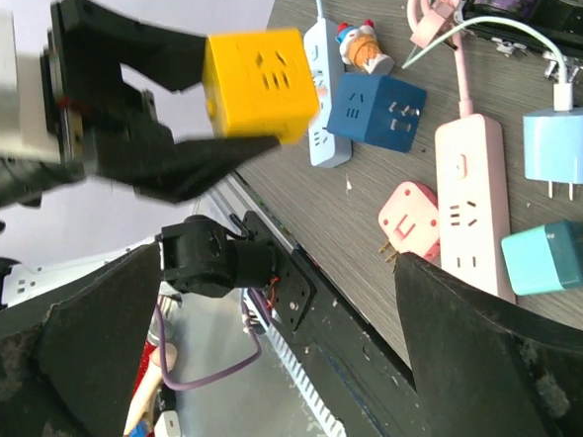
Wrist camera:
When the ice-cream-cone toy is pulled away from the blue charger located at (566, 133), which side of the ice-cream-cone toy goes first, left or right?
left
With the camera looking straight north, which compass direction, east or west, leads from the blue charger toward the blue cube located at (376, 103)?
west
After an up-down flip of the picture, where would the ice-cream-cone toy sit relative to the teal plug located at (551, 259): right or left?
left
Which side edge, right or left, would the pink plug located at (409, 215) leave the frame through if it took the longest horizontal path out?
left
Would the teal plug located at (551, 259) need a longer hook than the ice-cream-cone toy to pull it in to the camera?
no
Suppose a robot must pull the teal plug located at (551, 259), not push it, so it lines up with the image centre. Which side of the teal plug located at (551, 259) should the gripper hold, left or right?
left
